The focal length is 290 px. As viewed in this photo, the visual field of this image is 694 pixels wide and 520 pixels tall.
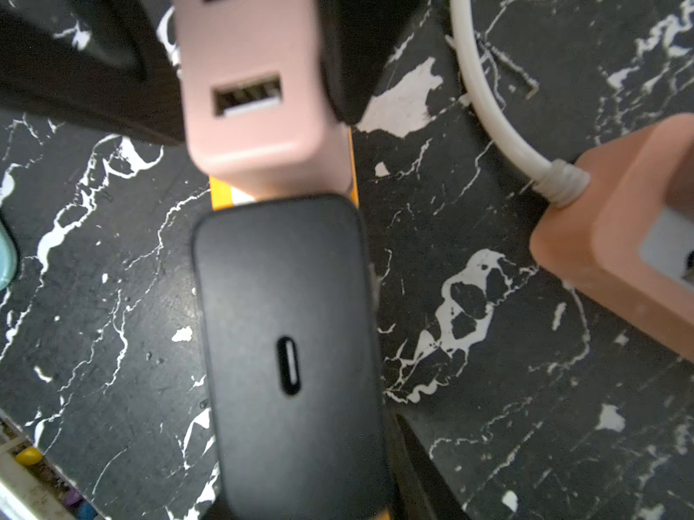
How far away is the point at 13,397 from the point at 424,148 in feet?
0.707

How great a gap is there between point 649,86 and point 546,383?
0.387 ft

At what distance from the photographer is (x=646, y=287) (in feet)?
0.302

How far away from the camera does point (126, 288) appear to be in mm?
128

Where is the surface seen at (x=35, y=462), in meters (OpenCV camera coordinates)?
(-0.154, 0.093, 0.136)

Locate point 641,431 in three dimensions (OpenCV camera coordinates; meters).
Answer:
(0.119, 0.065, 0.122)

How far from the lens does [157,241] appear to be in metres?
0.127

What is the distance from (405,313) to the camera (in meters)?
0.124

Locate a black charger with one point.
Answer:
[293, 350]

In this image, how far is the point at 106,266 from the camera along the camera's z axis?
0.420 feet

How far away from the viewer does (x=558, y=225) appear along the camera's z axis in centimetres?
10.9

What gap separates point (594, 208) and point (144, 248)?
0.173m

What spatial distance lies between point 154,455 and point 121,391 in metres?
0.031

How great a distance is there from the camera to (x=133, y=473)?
12.8cm

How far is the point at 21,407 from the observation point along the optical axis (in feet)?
0.425
